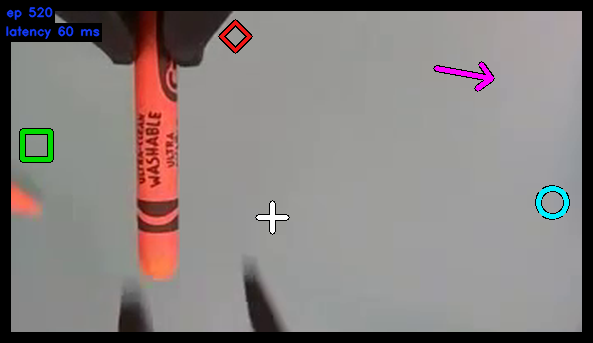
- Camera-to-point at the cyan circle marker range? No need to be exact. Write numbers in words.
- Four hundred fifty-six millimetres
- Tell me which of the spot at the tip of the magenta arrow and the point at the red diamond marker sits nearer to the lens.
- The point at the red diamond marker
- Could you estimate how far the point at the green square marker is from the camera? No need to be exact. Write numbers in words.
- Two hundred thirty-two millimetres
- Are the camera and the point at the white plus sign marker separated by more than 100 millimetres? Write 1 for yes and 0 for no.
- 1
